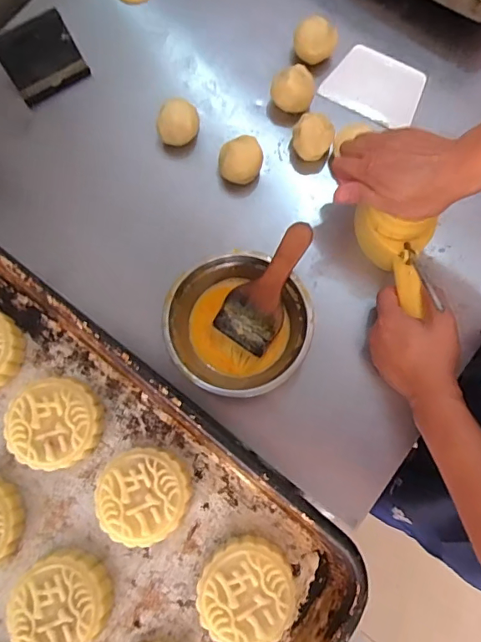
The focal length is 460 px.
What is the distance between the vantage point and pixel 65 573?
0.32 metres

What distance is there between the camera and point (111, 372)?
37.0 centimetres

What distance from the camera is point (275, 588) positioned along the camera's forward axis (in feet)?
1.03

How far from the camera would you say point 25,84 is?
0.62 m

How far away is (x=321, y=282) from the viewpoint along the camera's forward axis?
0.57 metres

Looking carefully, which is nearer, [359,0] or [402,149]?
[402,149]

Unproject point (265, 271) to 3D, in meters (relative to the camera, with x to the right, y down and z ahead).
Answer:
(0.029, -0.057, 0.535)

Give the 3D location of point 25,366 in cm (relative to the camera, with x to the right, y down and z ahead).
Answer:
(-17.1, 3.6, 36.9)

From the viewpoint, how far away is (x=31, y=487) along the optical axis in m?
0.35

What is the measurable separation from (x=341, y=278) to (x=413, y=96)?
0.890 ft

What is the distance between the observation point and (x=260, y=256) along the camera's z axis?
54.4cm

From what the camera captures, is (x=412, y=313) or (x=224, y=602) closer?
(x=224, y=602)

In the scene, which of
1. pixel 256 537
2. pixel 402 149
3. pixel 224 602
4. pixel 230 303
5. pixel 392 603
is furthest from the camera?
pixel 392 603

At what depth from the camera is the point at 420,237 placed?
518 mm

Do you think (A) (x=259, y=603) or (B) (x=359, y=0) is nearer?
(A) (x=259, y=603)

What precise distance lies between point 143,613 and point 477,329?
585mm

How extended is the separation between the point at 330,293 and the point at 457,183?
0.19 m

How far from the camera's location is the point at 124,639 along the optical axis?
0.33 metres

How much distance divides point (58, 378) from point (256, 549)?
0.19 m

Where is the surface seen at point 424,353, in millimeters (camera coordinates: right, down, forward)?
(186, 33, 470)

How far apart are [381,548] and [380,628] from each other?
22.6 cm

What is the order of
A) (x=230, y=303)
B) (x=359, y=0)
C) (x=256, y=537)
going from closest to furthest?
(x=256, y=537) < (x=230, y=303) < (x=359, y=0)

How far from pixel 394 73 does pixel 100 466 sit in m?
0.61
